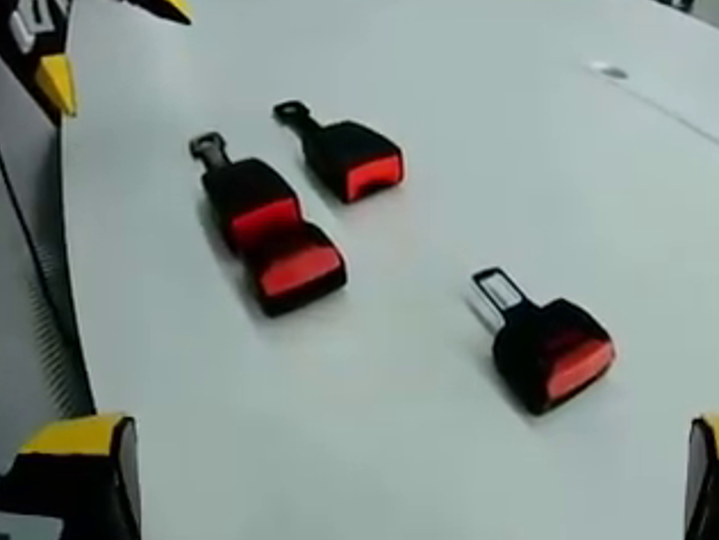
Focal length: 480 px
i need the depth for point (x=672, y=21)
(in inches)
It's about 33.7 in away.
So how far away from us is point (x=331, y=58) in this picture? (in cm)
Somewhere near 54.9 cm.
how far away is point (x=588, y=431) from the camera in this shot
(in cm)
About 22.1 cm from the camera.
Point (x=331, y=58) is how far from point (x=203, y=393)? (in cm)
44.8 cm
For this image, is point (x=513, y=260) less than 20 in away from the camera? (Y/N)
Y
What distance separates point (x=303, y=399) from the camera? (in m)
Roughly 0.240 m from the viewpoint.
